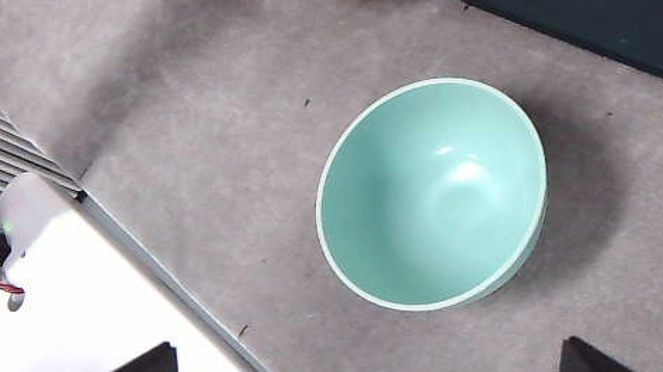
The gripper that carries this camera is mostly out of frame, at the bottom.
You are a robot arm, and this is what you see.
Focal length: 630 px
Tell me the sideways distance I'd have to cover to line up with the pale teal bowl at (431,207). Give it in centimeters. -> 3.5 centimeters right
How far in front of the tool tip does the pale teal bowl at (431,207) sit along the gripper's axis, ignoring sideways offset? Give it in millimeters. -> 233 millimeters
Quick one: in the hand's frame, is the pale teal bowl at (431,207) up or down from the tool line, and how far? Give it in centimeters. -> 5.8 centimeters down
